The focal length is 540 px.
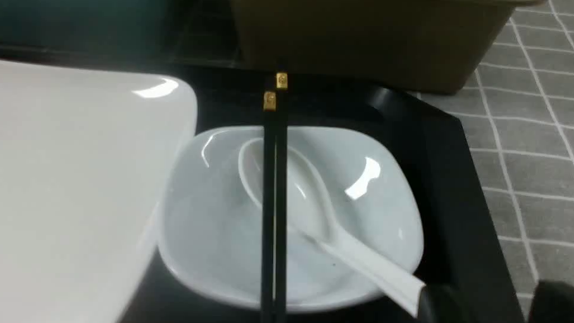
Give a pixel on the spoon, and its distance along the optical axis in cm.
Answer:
[312,197], 29.2 cm

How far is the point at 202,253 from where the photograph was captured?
26.5 cm

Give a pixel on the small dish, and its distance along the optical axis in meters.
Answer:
(371,208), 0.286 meters

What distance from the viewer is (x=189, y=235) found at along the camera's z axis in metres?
0.273

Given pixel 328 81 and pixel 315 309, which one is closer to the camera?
pixel 315 309

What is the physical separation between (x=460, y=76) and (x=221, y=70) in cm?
17.2

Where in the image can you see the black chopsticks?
(272,226)

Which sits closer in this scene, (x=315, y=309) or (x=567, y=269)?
(x=315, y=309)

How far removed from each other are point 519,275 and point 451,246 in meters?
0.047

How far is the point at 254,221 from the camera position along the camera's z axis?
28.8 centimetres

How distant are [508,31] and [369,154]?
266mm

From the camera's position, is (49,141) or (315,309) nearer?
(315,309)

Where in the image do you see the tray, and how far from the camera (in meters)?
(461, 197), 0.289 meters

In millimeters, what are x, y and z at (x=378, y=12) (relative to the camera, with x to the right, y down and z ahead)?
(58, -94, 343)

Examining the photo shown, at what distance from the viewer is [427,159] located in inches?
12.29

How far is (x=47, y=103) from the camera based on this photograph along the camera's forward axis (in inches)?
13.93

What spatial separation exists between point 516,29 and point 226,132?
318 mm

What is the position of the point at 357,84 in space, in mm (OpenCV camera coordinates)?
(51, -55, 388)

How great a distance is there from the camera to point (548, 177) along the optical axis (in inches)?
13.37

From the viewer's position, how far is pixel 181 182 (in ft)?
0.973

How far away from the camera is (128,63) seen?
418 mm
